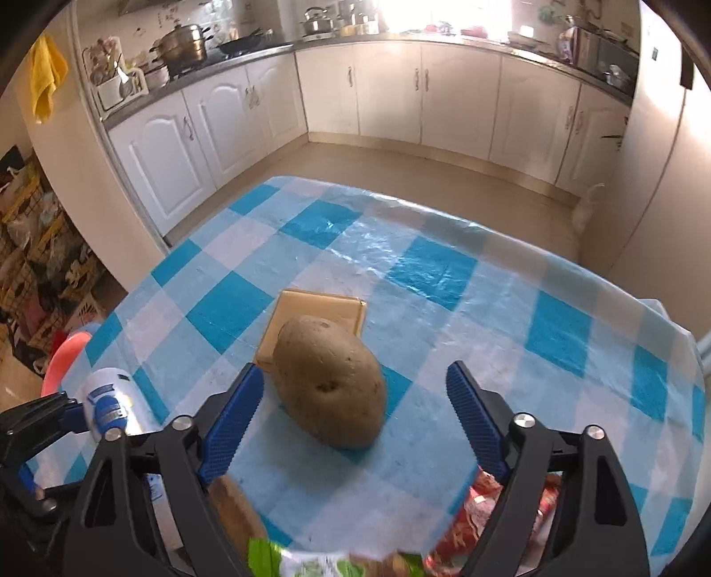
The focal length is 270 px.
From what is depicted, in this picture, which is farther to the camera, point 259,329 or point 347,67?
point 347,67

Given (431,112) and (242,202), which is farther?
(431,112)

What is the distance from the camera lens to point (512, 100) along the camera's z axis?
915 mm

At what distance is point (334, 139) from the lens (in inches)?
64.99

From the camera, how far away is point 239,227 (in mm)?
245

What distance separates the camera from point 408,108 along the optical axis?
4.088 feet

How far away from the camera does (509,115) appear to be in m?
0.99

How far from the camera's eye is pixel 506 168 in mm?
1228

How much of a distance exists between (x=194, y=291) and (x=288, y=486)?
6.50 inches

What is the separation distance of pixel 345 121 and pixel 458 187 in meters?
0.85

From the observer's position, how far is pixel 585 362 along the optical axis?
0.13m

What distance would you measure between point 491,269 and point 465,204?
3.700 feet

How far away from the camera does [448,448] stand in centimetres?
11.9

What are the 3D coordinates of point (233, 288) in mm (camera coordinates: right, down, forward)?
(-96, -4, 196)

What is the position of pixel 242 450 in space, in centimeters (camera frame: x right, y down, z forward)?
(-6.3, 8.7, 12.4)

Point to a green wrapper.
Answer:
[320, 564]

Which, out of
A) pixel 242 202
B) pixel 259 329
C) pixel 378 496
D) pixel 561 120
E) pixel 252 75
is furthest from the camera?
pixel 252 75

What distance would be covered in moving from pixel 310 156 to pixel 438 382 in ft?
5.80
